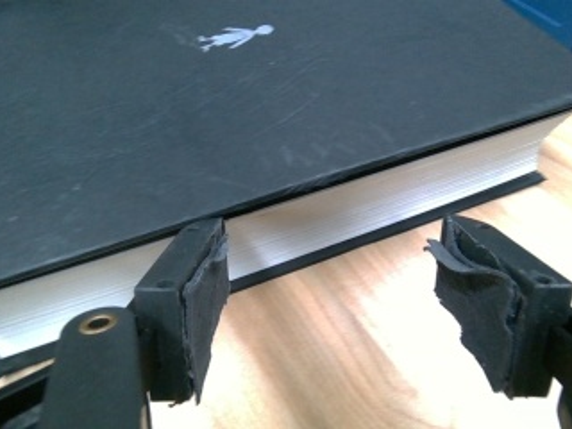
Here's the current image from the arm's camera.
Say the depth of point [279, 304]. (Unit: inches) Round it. 5 inches
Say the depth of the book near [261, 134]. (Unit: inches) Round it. 4 inches
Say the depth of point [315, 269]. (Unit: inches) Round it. 6 inches
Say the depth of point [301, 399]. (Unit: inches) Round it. 5 inches
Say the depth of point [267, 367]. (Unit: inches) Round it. 5 inches
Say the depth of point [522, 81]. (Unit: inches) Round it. 5 inches
